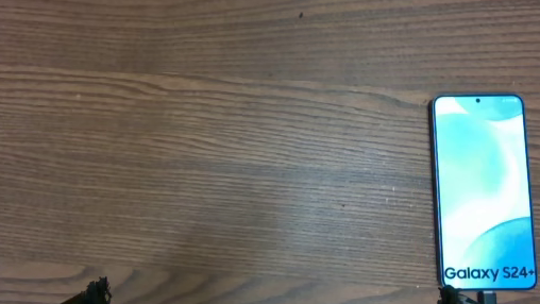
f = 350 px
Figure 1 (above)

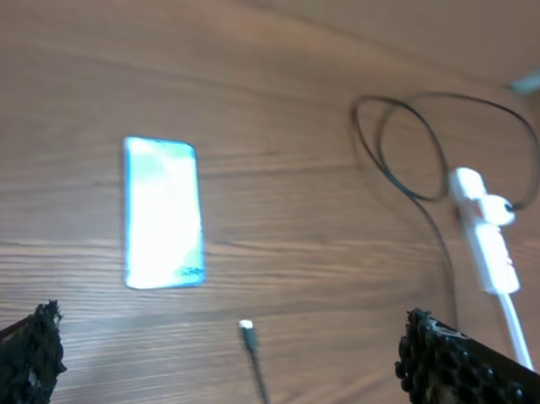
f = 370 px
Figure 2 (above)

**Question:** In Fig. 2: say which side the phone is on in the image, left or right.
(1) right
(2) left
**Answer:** 2

